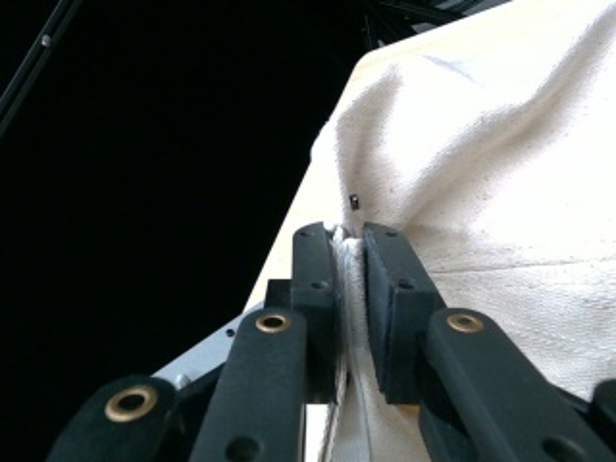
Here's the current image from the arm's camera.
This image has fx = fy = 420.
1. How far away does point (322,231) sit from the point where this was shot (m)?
0.116
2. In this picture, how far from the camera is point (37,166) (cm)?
92.4
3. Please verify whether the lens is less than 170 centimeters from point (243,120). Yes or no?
yes
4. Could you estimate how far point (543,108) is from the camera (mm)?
162
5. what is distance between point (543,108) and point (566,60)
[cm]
2.0
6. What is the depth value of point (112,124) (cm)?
99.0
